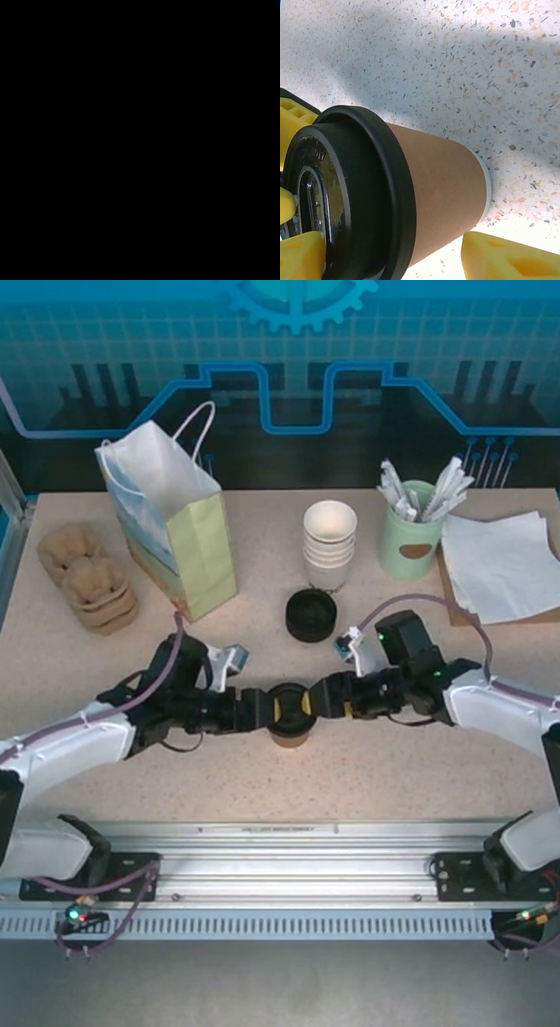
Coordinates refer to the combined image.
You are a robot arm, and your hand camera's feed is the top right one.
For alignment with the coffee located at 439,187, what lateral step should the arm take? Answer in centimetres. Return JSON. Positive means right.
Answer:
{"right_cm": 1.9}
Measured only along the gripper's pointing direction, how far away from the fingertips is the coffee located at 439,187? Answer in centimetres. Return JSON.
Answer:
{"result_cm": 1.6}
